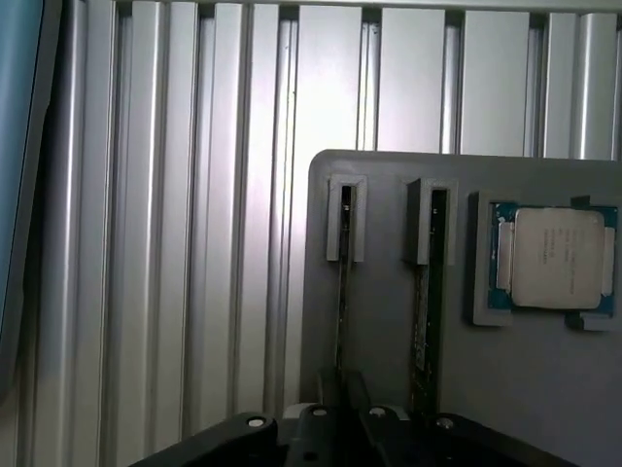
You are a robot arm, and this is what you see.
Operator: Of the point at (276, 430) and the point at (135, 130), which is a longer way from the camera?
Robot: the point at (135, 130)
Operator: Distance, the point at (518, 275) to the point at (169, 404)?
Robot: 171 millimeters
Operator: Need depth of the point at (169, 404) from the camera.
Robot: 185 millimeters
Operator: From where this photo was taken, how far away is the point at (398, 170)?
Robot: 174 millimeters
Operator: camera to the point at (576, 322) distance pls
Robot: 167 millimeters
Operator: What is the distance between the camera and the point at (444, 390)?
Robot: 174 millimeters
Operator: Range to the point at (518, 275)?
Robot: 160 millimeters
